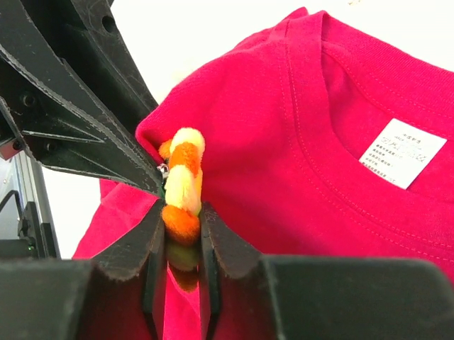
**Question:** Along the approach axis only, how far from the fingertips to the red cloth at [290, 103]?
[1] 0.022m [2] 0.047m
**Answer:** [2]

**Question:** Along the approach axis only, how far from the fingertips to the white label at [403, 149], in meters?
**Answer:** 0.020m

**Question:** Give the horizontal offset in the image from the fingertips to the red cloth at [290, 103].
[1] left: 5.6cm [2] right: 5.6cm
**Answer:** [2]

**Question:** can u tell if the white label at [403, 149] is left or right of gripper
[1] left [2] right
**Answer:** [2]

